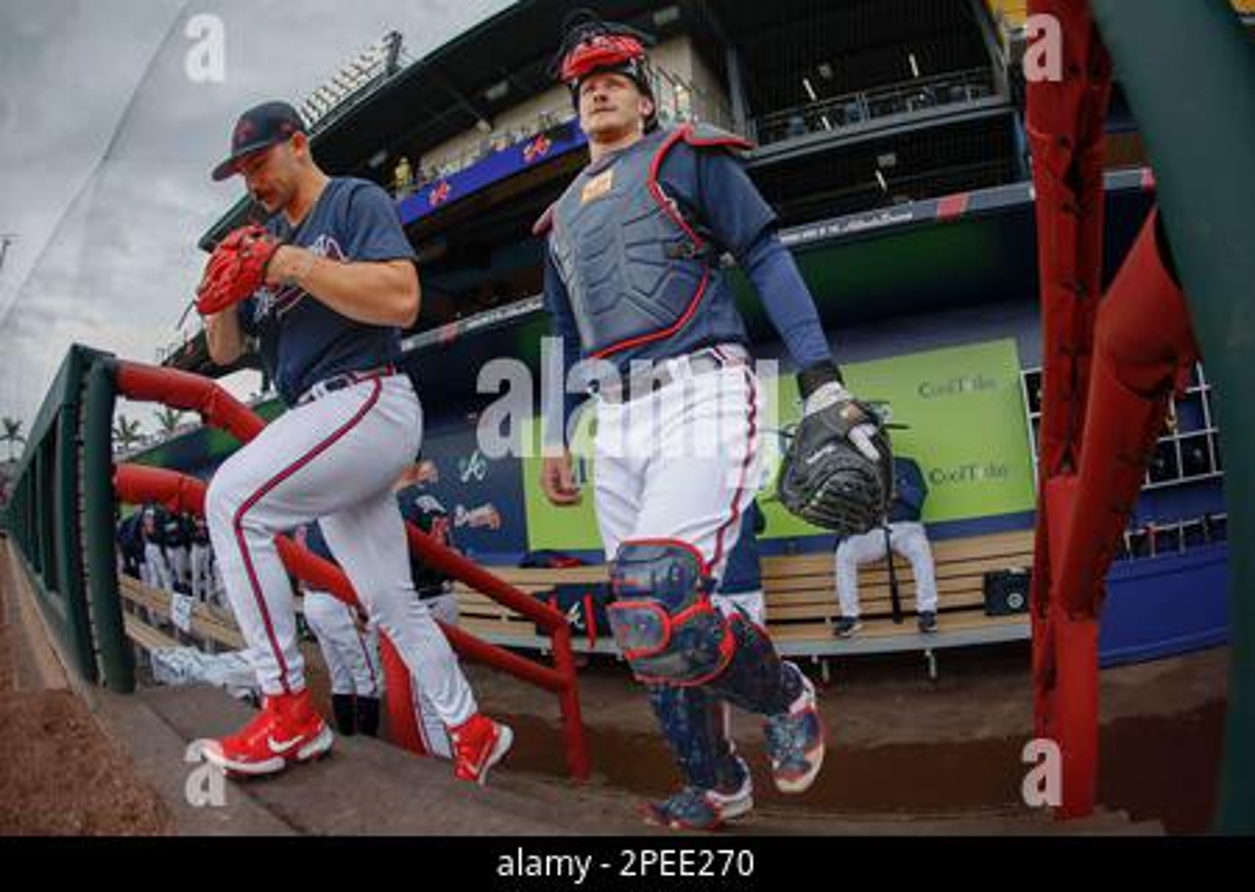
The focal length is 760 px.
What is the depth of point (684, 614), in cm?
148.5
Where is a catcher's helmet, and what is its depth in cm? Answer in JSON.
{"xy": [603, 54], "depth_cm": 182.2}
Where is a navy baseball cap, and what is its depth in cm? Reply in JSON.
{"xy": [260, 132], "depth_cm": 182.1}
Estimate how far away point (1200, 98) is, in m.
0.730
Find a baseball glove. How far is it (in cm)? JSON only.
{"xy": [838, 464], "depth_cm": 138.5}
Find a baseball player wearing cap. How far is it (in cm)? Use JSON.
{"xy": [679, 411], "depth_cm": 166.3}
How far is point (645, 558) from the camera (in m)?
1.540
